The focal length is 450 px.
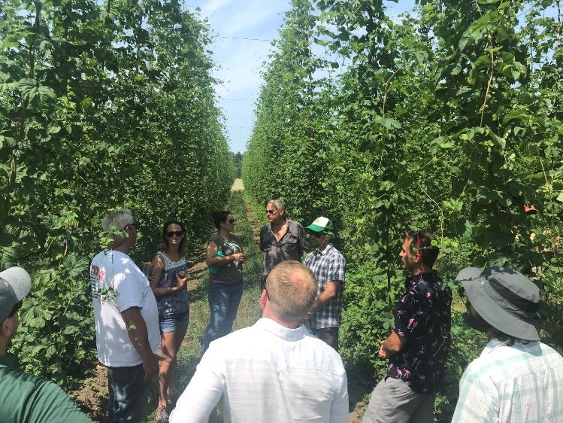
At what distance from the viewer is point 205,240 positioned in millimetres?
16049

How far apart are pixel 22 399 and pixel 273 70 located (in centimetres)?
1141

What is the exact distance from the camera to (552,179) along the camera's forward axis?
2.21m

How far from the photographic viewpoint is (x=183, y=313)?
168 inches

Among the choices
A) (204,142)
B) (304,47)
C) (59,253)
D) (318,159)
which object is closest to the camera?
(59,253)

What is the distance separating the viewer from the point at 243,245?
1360cm

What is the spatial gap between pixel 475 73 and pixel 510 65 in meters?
0.16

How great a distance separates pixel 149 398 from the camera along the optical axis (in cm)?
455

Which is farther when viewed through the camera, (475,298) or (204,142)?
(204,142)

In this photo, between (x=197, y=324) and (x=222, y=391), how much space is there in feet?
17.6

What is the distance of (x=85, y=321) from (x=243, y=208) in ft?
82.6

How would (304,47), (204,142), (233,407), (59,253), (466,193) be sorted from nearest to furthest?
(233,407), (466,193), (59,253), (304,47), (204,142)

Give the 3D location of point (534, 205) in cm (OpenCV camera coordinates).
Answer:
(132, -3, 234)

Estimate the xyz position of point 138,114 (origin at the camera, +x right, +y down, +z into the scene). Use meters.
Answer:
(-1.36, -0.93, 4.28)

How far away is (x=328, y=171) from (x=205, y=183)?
8.50 m

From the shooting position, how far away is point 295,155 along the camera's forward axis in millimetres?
7637

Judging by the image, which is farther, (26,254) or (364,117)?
(364,117)

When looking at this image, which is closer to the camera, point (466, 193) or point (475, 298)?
point (475, 298)

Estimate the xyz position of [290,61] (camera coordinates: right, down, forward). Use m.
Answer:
(0.20, -3.32, 9.94)

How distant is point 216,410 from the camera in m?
4.27

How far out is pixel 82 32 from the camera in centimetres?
283

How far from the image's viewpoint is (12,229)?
2505 mm

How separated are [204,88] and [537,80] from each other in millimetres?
8726
